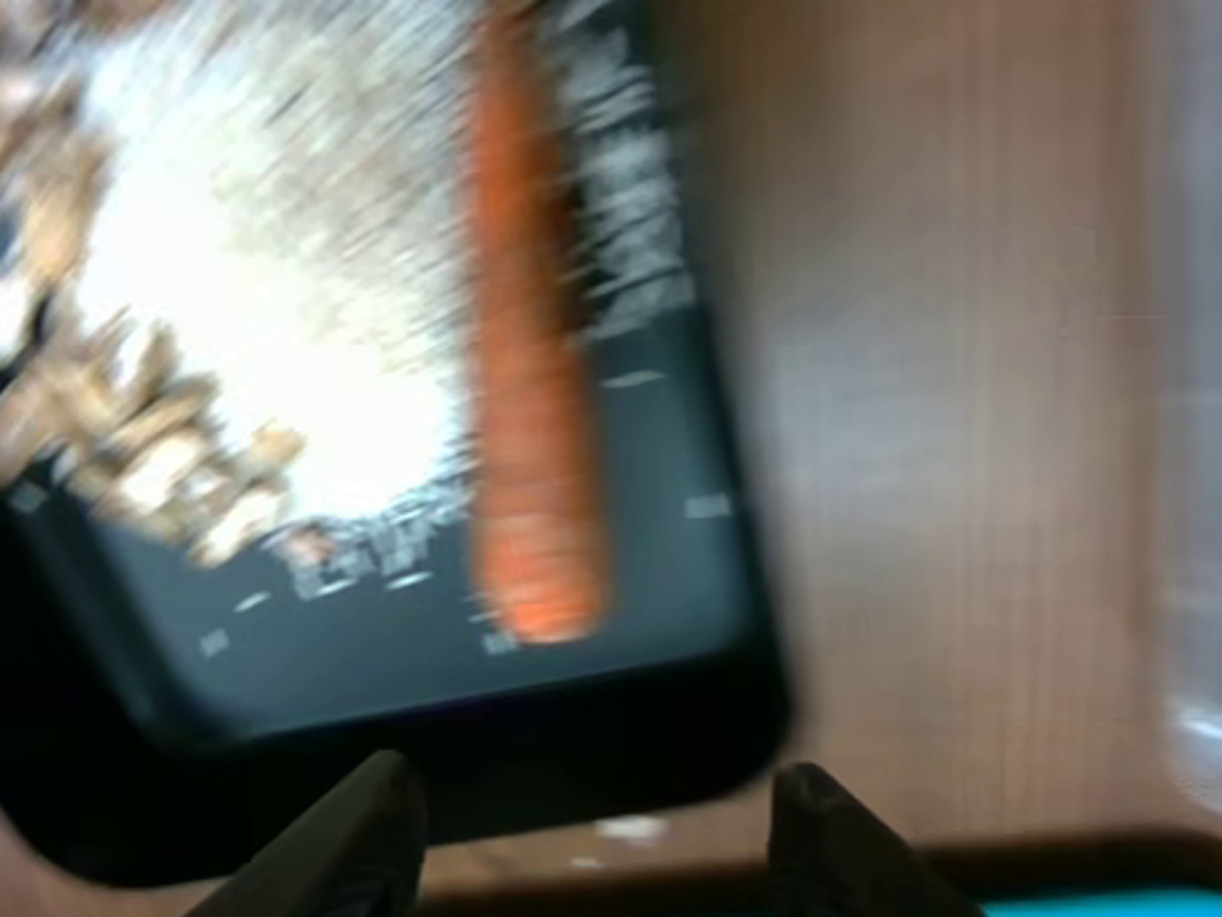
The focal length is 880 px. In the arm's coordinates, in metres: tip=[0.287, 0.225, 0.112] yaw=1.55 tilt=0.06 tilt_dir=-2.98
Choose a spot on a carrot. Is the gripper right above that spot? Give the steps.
Carrot: at (538, 494)
Spot straight below the gripper: (602, 479)
Gap right in the picture ≈ -0.012 m
Gap up in the picture ≈ 0.000 m
Picture right, in the arm's axes = (cos(yaw), sin(yaw)) = (cos(1.55), sin(1.55)) = (0.021, 1.000)
Picture up, in the arm's axes = (-sin(yaw), cos(yaw)) = (-1.000, 0.021)
Move = gap right × picture right + gap up × picture up = -0.012 × (0.021, 1.000) + 0.000 × (-1.000, 0.021) = (0.000, -0.012) m
New position = tip + move = (0.287, 0.225) + (0.000, -0.012) = (0.287, 0.213) m
Length of the move = √(0.000² + (-0.012)²) = 0.012 m
Lined up (within 0.02 m)? 0.012 < 0.02, so yes
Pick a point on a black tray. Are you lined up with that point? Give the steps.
Black tray: at (160, 713)
Spot straight below the gripper: (602, 479)
Gap right in the picture ≈ -0.119 m
Gap up in the picture ≈ -0.079 m
Picture right, in the arm's axes = (cos(yaw), sin(yaw)) = (cos(1.55), sin(1.55)) = (0.021, 1.000)
Picture up, in the arm's axes = (-sin(yaw), cos(yaw)) = (-1.000, 0.021)
Move = gap right × picture right + gap up × picture up = -0.119 × (0.021, 1.000) + (-0.079) × (-1.000, 0.021) = (0.077, -0.121) m
New position = tip + move = (0.287, 0.225) + (0.077, -0.121) = (0.364, 0.104) m
Length of the move = √(0.077² + (-0.121)²) = 0.143 m
Lined up (within 0.02 m)? 0.143 ≥ 0.02, so no
